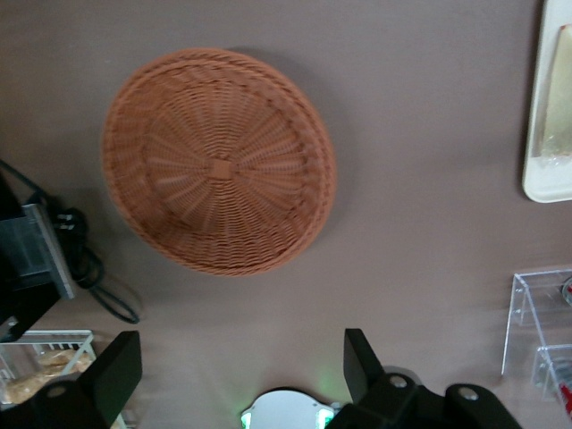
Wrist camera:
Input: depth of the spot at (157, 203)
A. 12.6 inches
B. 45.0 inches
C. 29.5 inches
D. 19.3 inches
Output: D
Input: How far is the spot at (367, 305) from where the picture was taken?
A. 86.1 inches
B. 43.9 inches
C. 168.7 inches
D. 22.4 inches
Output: D
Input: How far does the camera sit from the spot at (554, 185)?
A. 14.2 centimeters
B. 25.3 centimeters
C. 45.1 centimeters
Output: C
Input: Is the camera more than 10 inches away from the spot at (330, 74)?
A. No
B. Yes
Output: B
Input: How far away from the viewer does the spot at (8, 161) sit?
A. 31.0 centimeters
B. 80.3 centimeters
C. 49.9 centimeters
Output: C
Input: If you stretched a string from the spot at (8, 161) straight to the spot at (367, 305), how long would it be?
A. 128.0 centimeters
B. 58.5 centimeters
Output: B
